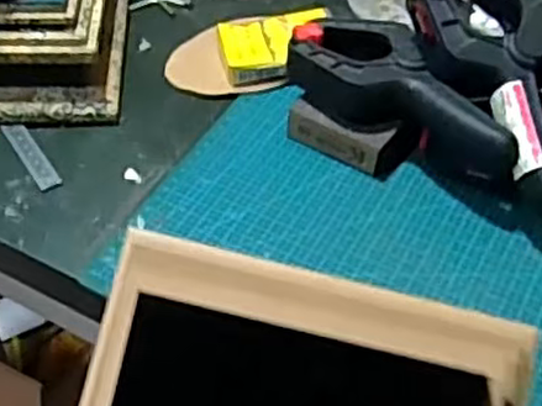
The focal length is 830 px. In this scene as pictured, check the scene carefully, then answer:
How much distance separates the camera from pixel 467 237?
1.694ft

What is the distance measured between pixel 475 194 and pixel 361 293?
0.220 meters

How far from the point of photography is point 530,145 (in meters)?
0.491

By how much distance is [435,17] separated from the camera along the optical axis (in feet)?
1.673

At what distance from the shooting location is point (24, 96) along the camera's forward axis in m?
0.575

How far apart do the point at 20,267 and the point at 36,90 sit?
0.440 feet

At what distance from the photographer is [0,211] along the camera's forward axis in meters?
0.526

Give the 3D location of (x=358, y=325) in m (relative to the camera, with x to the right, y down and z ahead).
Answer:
(0.033, 0.047, 0.325)

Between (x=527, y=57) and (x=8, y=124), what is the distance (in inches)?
13.50

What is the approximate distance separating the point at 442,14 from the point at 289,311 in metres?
0.262

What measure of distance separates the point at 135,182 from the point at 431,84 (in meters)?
0.197

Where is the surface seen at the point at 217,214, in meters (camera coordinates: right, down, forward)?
(-0.035, 0.007, 0.525)

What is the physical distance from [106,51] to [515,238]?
1.023 feet

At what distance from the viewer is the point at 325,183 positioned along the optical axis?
0.546 meters

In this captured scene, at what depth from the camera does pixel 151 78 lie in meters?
0.622

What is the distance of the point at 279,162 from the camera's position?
1.826 ft

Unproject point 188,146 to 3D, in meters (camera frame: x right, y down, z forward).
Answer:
(-0.058, -0.039, 0.574)

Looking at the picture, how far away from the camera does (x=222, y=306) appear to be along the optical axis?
0.326m
